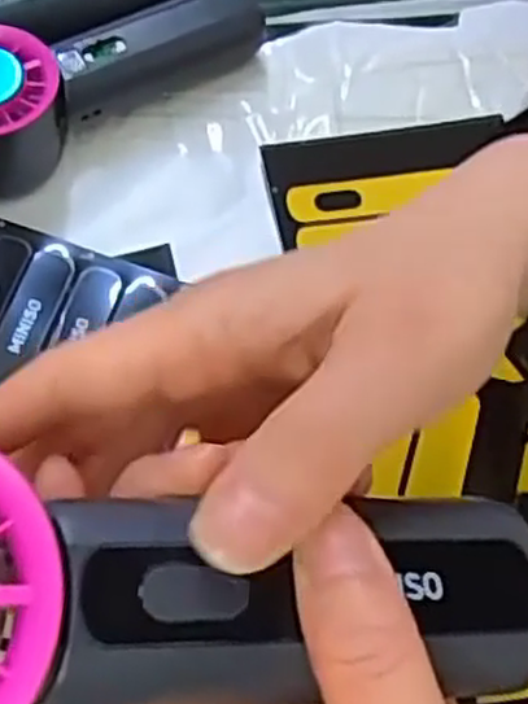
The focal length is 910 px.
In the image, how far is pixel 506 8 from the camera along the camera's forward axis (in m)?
0.426

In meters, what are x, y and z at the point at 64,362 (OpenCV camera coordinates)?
(-0.044, 0.002, 0.202)

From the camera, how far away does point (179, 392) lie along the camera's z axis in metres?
0.196

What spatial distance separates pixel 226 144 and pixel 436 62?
0.345 feet

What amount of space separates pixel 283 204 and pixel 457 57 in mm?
112

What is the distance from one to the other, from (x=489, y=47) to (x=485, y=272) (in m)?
0.242

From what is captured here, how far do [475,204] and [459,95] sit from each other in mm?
185

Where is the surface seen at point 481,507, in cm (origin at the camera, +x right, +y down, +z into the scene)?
(4.5, 3.1, 20.9)

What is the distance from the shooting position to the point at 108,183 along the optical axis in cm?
39.4

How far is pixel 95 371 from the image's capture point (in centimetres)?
19.9

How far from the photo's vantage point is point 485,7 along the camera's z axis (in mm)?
426

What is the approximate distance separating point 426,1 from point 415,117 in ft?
0.223

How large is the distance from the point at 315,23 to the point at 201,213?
115 mm

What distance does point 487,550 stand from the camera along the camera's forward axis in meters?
0.201

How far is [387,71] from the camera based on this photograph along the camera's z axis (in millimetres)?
410

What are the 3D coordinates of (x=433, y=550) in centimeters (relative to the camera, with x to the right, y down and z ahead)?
(3.3, 3.8, 19.8)

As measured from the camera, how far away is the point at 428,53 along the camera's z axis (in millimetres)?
415

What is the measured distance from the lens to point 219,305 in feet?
0.663
